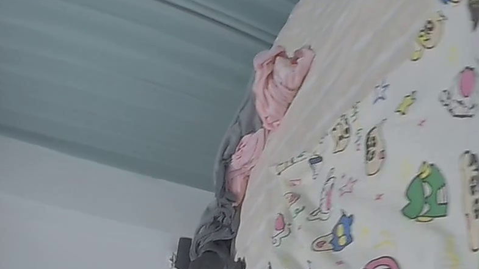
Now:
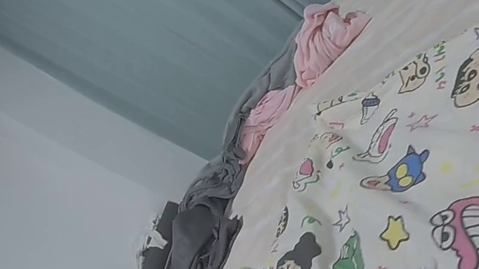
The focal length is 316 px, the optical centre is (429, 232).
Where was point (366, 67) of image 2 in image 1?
[313, 116]
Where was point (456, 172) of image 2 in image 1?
[370, 235]
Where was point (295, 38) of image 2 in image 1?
[253, 87]
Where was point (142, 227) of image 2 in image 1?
[161, 268]
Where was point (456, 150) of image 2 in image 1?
[369, 216]
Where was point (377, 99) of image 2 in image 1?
[320, 158]
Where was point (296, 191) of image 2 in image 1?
[274, 246]
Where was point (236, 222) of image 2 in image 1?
[240, 264]
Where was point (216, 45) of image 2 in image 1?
[190, 84]
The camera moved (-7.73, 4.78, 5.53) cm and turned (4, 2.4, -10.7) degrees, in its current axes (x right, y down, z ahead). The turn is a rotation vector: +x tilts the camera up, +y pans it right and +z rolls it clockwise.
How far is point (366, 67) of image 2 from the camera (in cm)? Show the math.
In image 1: (313, 116)
Lens distortion: too large to triangulate
Estimated depth ≈ 40.3 cm
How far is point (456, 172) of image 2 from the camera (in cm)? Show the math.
In image 1: (370, 235)
Lens distortion: small
With the camera's turn undone = (370, 235) rotated by (-4, -2.4, 10.7) degrees = (355, 245)
Shift in x = 355 − 456 = -101 px
Pixels from centre = 355 − 429 = -74 px
Depth = (focal length × move right − pixels from centre × move ahead) ÷ shift = (316 × (-7.73) − (-74) × 5.53) ÷ (-101) = (-2442.68 − (-409.22)) ÷ (-101) = -2033.46 ÷ (-101) = 20.1 cm
